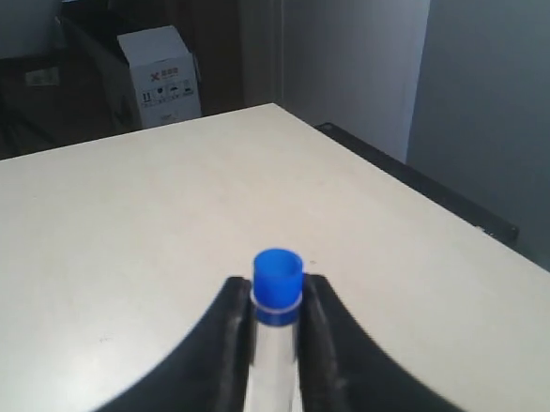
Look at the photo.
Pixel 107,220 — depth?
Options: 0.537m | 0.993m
0.537m
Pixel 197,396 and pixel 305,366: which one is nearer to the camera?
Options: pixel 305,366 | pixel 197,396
pixel 197,396
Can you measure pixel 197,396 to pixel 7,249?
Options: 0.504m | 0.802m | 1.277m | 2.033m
0.504m
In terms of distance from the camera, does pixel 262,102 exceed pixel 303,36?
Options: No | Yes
Yes
